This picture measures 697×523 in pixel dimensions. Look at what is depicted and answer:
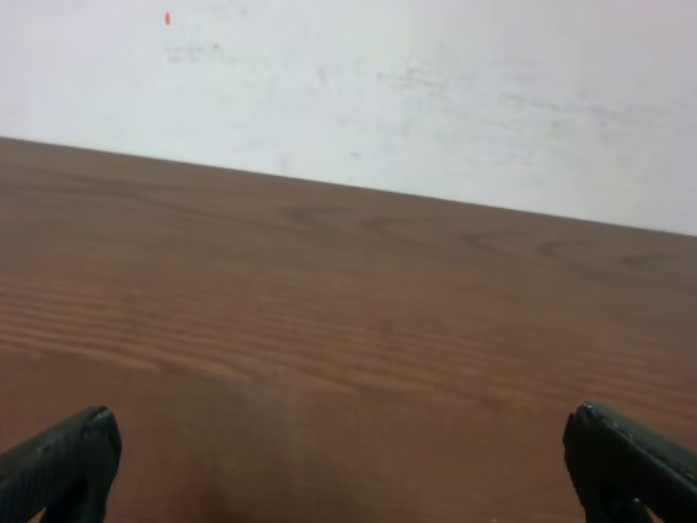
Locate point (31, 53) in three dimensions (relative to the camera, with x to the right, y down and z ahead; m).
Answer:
(-0.343, -0.225, 0.502)

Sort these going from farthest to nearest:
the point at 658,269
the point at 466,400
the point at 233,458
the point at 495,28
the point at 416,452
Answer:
the point at 658,269 > the point at 495,28 > the point at 466,400 > the point at 416,452 > the point at 233,458

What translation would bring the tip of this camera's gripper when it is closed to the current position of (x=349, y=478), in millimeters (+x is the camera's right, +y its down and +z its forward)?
(2, 90, 173)

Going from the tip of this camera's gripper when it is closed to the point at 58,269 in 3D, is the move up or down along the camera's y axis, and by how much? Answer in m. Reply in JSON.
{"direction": "up", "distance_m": 0.027}

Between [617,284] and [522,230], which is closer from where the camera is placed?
[617,284]

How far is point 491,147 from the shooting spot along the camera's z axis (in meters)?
0.574

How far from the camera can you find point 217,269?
0.409 meters

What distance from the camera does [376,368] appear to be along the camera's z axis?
0.344 meters

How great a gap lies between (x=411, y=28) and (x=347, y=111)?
0.111 m

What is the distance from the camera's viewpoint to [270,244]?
0.456 metres

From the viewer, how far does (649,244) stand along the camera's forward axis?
61.0 cm

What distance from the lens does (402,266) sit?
46.4 centimetres

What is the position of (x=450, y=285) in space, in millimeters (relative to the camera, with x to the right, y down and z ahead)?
(97, 23, 451)

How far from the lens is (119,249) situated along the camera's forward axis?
0.409m

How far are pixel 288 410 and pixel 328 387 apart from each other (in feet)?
0.113

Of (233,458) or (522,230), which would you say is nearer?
(233,458)

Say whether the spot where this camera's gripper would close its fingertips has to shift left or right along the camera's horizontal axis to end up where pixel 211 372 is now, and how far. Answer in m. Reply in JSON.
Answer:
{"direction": "left", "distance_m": 0.090}

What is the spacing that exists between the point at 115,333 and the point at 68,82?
34.8 cm

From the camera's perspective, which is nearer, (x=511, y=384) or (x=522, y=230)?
(x=511, y=384)

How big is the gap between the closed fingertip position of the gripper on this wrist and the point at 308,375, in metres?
0.237

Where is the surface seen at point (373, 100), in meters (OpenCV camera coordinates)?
(0.029, -0.184, 0.540)

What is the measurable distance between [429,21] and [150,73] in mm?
309

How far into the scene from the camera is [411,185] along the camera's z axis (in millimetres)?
599

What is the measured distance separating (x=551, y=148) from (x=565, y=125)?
0.101 ft

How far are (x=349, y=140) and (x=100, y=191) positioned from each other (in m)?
0.280

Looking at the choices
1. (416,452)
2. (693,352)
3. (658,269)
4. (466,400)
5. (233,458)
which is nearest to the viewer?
(233,458)

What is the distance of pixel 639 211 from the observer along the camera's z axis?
24.69 inches
